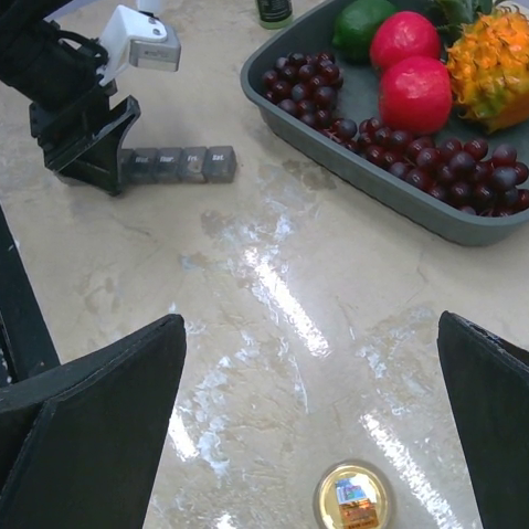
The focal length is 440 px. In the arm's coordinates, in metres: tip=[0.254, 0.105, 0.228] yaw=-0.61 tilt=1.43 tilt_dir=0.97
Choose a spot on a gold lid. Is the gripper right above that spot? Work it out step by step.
Gold lid: at (353, 498)
Where the gripper would land: (337, 442)
Offset right in the image ≈ 0.011 m
Offset up in the image ≈ -0.046 m
Image right, in the arm's axes = (cos(yaw), sin(yaw)) = (cos(-0.61), sin(-0.61)) = (0.820, -0.573)
Image up, in the arm's axes = (-sin(yaw), cos(yaw)) = (0.573, 0.820)
Move = offset right × image right + offset up × image up = 0.011 × (0.820, -0.573) + (-0.046) × (0.573, 0.820) = (-0.017, -0.044) m
New position = tip + move = (0.254, 0.105) + (-0.017, -0.044) = (0.237, 0.061) m
Distance to move = √((-0.017)² + (-0.044)²) = 0.047 m
Lined up (within 0.02 m)? 0.047 ≥ 0.02, so no
